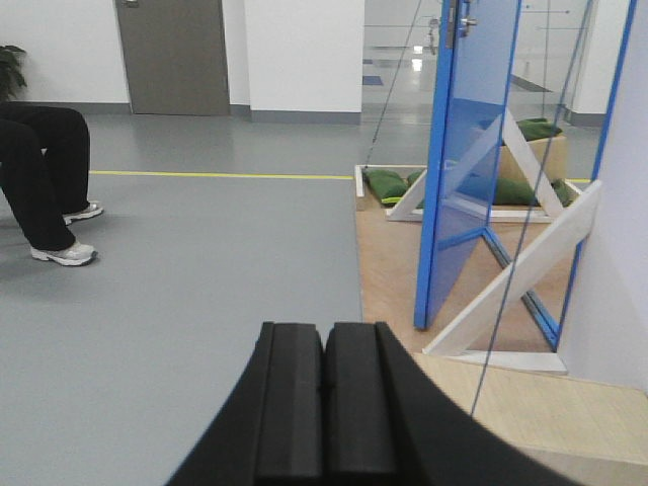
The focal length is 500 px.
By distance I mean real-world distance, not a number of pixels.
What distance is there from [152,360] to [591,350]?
4.057ft

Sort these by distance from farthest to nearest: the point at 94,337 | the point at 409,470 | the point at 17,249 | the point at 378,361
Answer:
1. the point at 17,249
2. the point at 94,337
3. the point at 378,361
4. the point at 409,470

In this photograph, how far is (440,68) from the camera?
3.978ft

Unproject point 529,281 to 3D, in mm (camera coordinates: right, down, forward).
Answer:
(564, 154, 1358)

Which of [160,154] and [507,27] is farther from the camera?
[160,154]

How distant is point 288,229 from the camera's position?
7.997 feet

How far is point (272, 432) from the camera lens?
8.2 centimetres

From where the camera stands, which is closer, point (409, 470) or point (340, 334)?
point (409, 470)

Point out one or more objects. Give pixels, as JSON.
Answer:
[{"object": "plant", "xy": [9, 67]}, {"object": "grey door", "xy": [172, 51]}]

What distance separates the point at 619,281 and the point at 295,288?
3.675 ft

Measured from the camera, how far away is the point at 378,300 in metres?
1.84

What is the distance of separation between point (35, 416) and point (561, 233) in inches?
57.44

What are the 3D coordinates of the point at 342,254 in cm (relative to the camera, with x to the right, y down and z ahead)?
(9.3, 13.0, 219.7)

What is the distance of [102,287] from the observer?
194.2 cm

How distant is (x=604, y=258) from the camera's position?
120.5 cm

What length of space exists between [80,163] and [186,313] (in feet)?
3.79

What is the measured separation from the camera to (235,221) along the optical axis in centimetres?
252.4

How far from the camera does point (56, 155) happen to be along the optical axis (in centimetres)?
236.5
